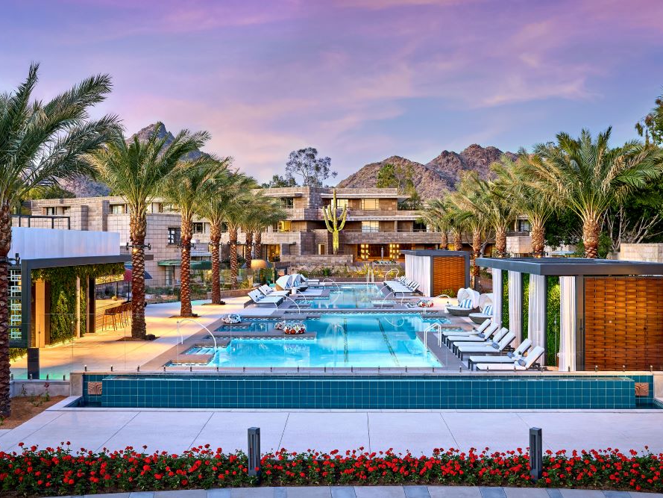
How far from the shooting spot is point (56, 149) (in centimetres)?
1215

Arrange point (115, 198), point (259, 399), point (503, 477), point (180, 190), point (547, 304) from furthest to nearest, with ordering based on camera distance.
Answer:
1. point (115, 198)
2. point (180, 190)
3. point (547, 304)
4. point (259, 399)
5. point (503, 477)

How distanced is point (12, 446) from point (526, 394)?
8.51 meters

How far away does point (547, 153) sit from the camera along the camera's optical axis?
2168 centimetres

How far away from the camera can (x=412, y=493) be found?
7.34m

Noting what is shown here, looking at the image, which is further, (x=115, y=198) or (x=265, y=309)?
(x=115, y=198)

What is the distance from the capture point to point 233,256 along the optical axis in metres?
35.4

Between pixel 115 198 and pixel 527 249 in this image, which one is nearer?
pixel 527 249

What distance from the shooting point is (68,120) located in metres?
11.9

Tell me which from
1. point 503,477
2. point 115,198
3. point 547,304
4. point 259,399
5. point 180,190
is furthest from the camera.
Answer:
point 115,198

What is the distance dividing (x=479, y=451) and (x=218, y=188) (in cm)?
1889

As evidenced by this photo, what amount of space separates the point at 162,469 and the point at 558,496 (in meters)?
4.71

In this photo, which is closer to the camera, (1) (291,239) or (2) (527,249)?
(2) (527,249)

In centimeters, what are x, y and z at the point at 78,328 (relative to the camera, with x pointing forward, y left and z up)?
(1437, 587, -184)

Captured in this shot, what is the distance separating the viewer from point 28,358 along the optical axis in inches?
490

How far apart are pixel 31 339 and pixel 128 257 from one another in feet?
28.6

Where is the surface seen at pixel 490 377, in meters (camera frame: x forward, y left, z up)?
(11.93, -3.03, -2.45)

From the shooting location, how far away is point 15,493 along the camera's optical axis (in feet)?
24.3

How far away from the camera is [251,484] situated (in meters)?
7.54

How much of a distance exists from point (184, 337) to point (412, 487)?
1005 cm

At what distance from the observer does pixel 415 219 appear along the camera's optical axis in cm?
7496

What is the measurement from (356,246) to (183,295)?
5199 cm

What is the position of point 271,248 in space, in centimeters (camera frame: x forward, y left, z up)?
(6973, 670, 8)
